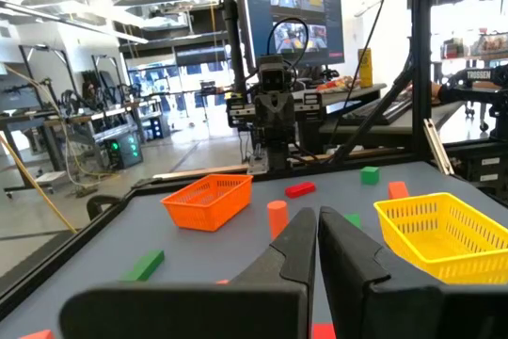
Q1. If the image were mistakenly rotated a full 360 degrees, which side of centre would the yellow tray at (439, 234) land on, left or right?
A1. right

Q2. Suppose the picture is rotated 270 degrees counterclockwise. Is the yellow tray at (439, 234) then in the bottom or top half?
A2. bottom

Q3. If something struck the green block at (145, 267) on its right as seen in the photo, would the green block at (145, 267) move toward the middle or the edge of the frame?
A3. the edge

